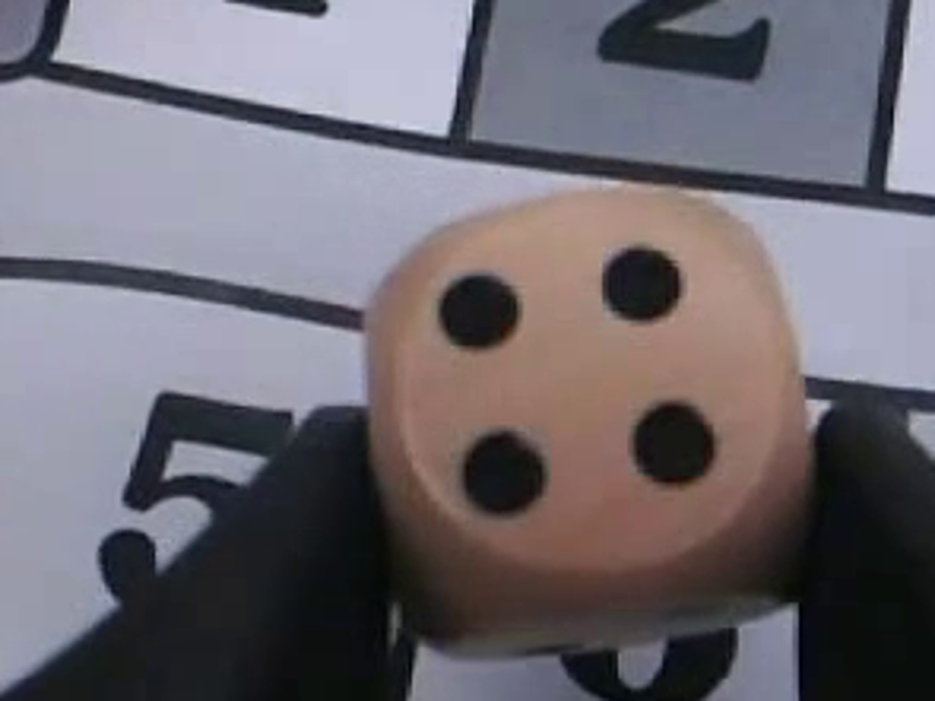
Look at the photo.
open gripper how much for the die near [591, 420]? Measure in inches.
1.2 inches
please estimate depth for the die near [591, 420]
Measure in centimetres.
10.6 centimetres
